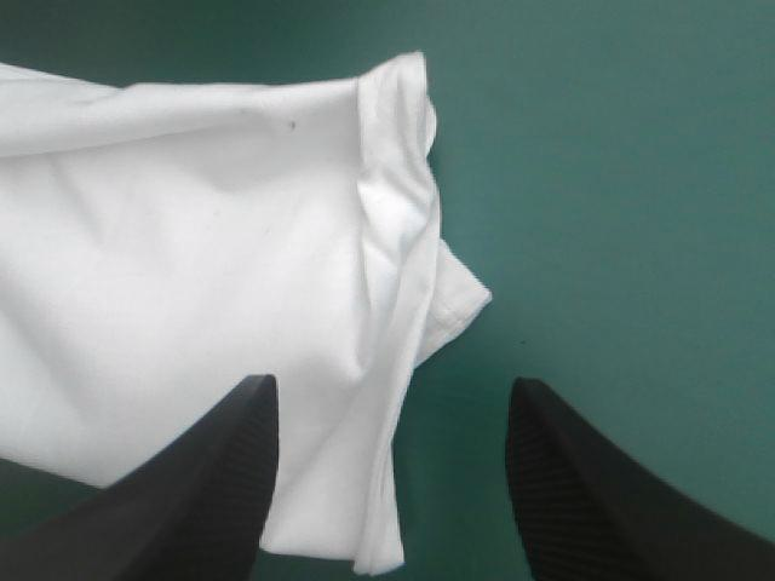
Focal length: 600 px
How far away along the pointing direction is the T-shirt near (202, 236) from the gripper fingertips in inches? Format: JSON Answer: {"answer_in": 5.2}
Tell me whether the T-shirt is left or right of the end effector. Format: JSON Answer: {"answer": "left"}
